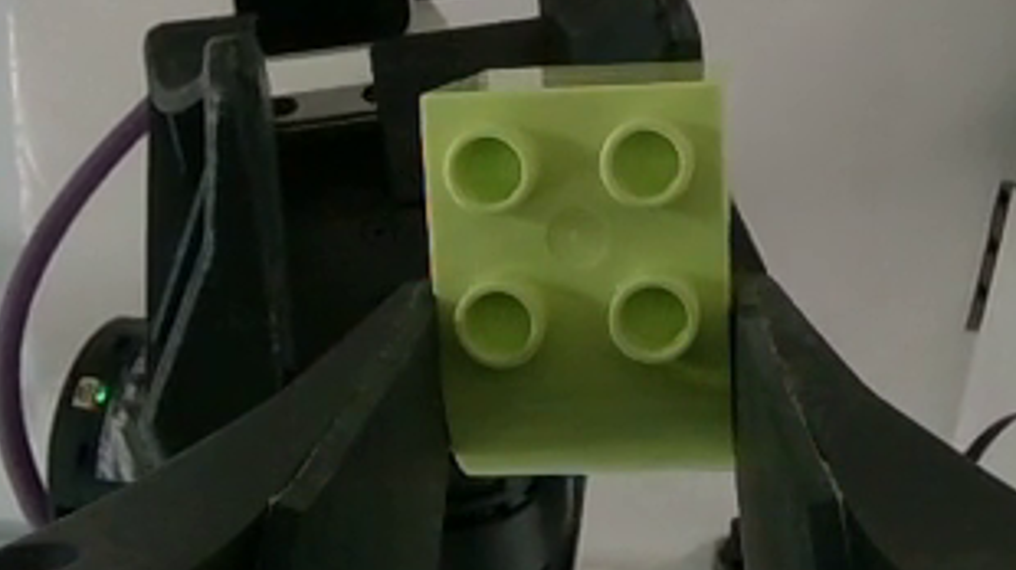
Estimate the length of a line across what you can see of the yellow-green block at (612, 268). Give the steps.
True size ≈ 3.1 cm
Endpoints: (435, 275), (730, 265)
Size in pixels = sqrt((730 - 435)^2 + (275 - 265)^2) = 295 px
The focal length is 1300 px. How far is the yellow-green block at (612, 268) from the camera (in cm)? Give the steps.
Distance = focal length * true size / size in pixels = 1300 * 3.1 / 295 = 13.7 cm
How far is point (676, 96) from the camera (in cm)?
13.4
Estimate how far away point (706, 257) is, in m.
0.135
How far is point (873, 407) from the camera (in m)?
0.101
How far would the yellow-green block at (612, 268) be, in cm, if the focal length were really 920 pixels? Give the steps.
Distance = focal length * true size / size in pixels = 920 * 3.1 / 295 = 9.7 cm
